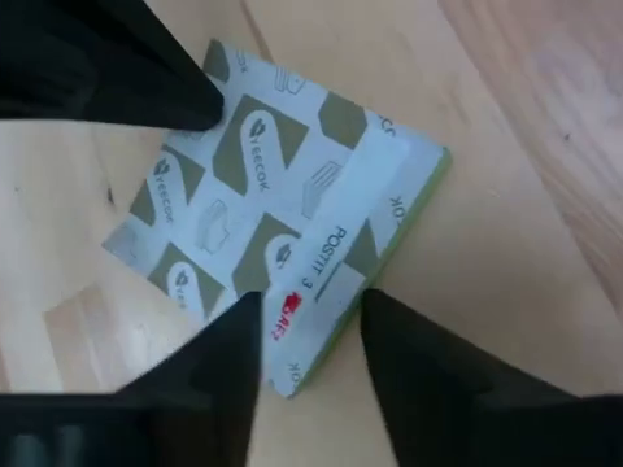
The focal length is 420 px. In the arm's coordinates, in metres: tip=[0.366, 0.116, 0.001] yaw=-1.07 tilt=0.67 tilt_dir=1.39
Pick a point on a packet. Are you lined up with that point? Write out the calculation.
Packet: pixel (271, 221)
Where the gripper would land if it went straight down: (314, 305)
Gap right in the picture ≈ -0.012 m
Gap up in the picture ≈ 0.024 m
Picture right, in the arm's axes = (cos(yaw), sin(yaw)) = (cos(-1.07), sin(-1.07)) = (0.480, -0.877)
Picture up, in the arm's axes = (-sin(yaw), cos(yaw)) = (0.877, 0.480)
Move = gap right × picture right + gap up × picture up = -0.012 × (0.480, -0.877) + 0.024 × (0.877, 0.480) = (0.015, 0.022) m
Goal = tip + move = (0.366, 0.116) + (0.015, 0.022) = (0.381, 0.138) m
Distance to move = √(0.015² + 0.022²) = 0.027 m
Lined up (within 0.02 m)? 0.027 ≥ 0.02, so no
